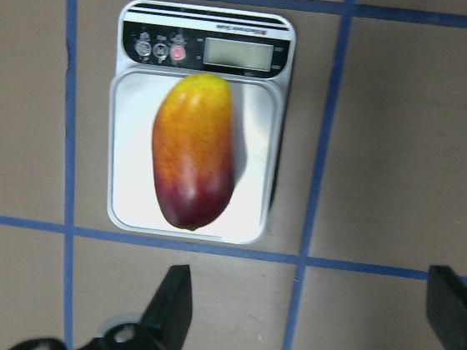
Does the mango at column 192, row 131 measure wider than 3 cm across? Yes.
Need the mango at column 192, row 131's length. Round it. I'd put the mango at column 192, row 131 at 11 cm.
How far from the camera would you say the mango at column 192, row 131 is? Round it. It's about 27 cm away.
